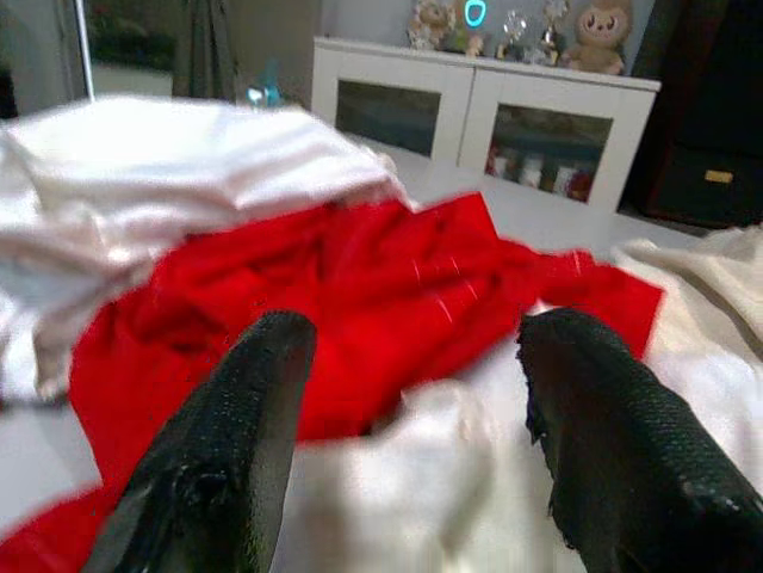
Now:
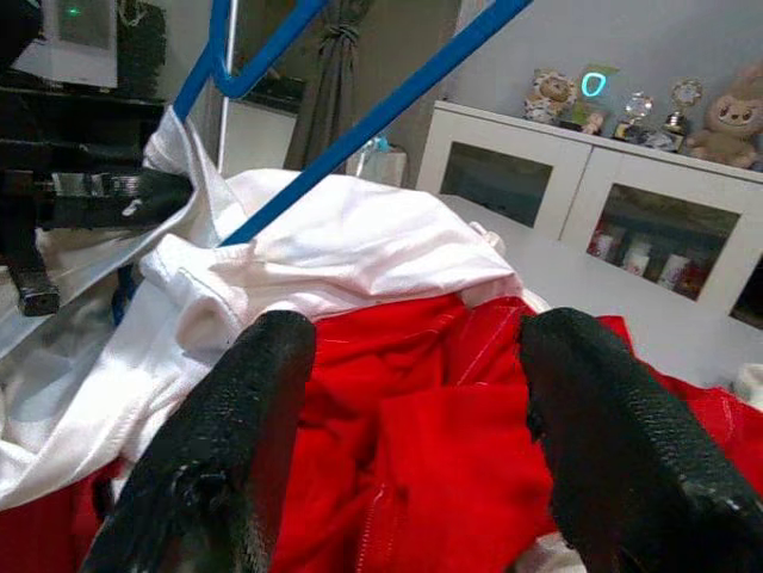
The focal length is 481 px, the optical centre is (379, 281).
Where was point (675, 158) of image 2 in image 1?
[552, 71]
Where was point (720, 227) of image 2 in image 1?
[601, 137]
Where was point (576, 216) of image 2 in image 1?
[470, 141]
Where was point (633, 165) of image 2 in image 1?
[515, 83]
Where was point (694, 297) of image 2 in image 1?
[585, 201]
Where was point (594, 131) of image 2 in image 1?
[475, 54]
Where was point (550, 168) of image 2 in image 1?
[438, 96]
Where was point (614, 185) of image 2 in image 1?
[500, 106]
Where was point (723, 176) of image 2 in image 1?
[596, 84]
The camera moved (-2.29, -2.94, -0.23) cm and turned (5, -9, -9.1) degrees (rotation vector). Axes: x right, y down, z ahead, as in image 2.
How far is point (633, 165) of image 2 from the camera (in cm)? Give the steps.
In image 1: (515, 83)
Lens distortion: small
With the camera's turn undone = (515, 83) rotated by (-5, 9, 9.1) degrees = (623, 150)
Disparity in y = 150 - 165 = -15 px
Pixels from centre = 150 - 281 = -131 px
Depth = (focal length * move down - pixels from centre * move ahead) / disparity = (481 * (-2.94) - (-131) * (-0.23)) / (-15) = (-1414.14 - 30.13) / (-15) = -1444.27 / (-15) = 96.3 cm
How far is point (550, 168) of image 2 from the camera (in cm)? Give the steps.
In image 1: (438, 96)
Lens distortion: small
With the camera's turn undone = (438, 96) rotated by (-5, 9, 9.1) degrees = (540, 154)
Disparity in y = 154 - 168 = -14 px
Pixels from centre = 154 - 281 = -127 px
Depth = (focal length * move down - pixels from centre * move ahead) / disparity = (481 * (-2.94) - (-127) * (-0.23)) / (-14) = (-1414.14 - 29.21) / (-14) = -1443.35 / (-14) = 103.1 cm
